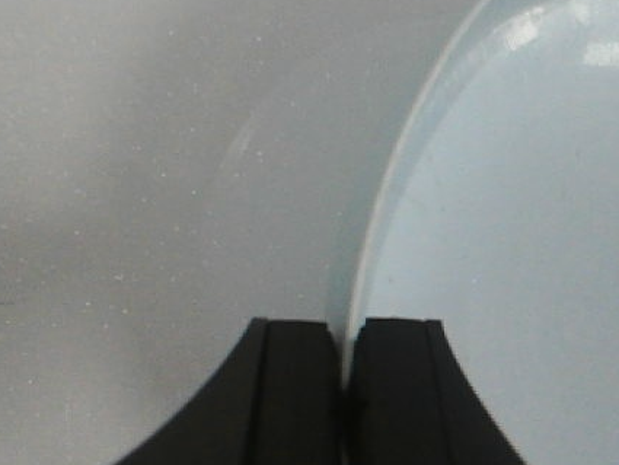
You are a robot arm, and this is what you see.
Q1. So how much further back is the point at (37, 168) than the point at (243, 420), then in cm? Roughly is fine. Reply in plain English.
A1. The point at (37, 168) is 8 centimetres farther back.

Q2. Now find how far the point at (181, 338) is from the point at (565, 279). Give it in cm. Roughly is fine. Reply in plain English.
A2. Looks like 10 centimetres.

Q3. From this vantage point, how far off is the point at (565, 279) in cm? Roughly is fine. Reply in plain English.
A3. Depth: 18 centimetres.

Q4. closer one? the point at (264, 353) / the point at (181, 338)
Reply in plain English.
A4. The point at (264, 353) is closest.

